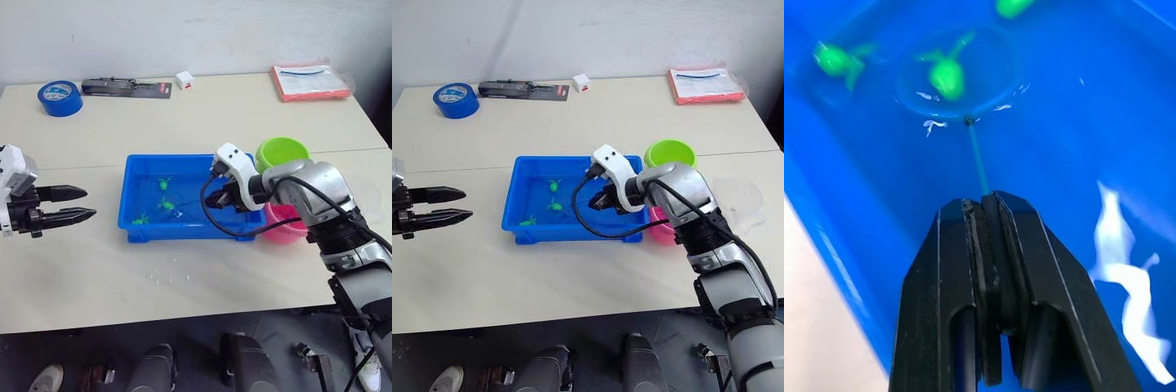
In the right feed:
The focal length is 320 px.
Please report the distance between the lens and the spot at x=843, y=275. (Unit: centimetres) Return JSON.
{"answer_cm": 9.8}
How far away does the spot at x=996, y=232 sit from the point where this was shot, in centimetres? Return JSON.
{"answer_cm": 7.3}
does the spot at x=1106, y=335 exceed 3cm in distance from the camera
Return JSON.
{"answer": true}
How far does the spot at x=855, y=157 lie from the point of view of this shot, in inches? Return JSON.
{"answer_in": 6.7}
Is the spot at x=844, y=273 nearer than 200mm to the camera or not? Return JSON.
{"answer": true}
